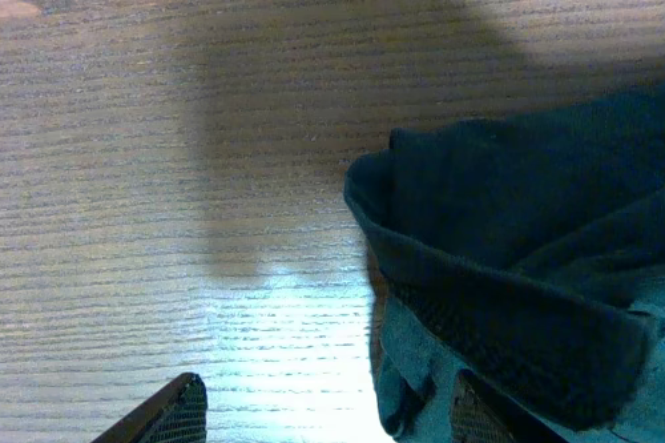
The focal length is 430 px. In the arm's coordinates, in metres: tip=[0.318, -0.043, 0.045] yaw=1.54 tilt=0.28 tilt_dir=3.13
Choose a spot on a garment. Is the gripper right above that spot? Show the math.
Garment: pixel (549, 218)
Going straight down, the gripper lands at: (317, 307)
Gap right in the image: about 0.076 m
Gap up in the image: about 0.032 m
Image right, in the arm's axes = (cos(yaw), sin(yaw)) = (cos(1.54), sin(1.54)) = (0.031, 1.000)
Image up, in the arm's axes = (-sin(yaw), cos(yaw)) = (-1.000, 0.031)
Move = gap right * image right + gap up * image up = 0.076 * (0.031, 1.000) + 0.032 * (-1.000, 0.031) = (-0.030, 0.077) m
Target = tip + move = (0.318, -0.043) + (-0.030, 0.077) = (0.288, 0.034) m
Distance to move = sqrt((-0.030)^2 + 0.077^2) = 0.083 m
Lined up (within 0.02 m)? 0.083 >= 0.02, so no
